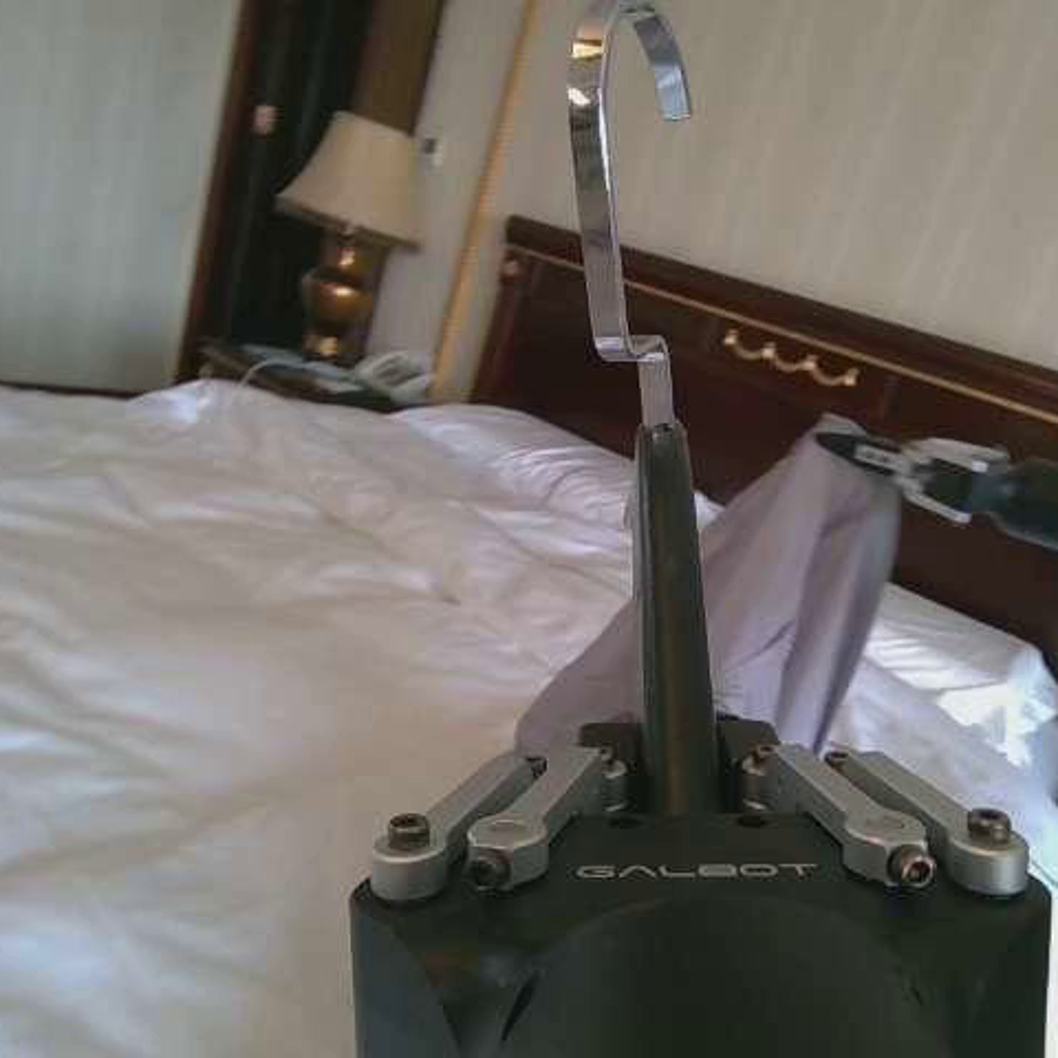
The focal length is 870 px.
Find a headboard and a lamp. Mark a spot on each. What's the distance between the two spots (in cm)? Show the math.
Headboard: pixel (768, 358), depth ≈ 209.1 cm
Lamp: pixel (358, 188), depth ≈ 251.9 cm
Difference across the image ≈ 126.6 cm
Depth difference = 251.9 − 209.1 = 42.8 cm
Straight-line distance = √(difference across the image² + depth difference²) = √(126.6² + 42.8²) = 133.6 cm
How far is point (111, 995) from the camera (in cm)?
51.6
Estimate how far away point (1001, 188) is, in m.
1.825
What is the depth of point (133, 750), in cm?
73.7
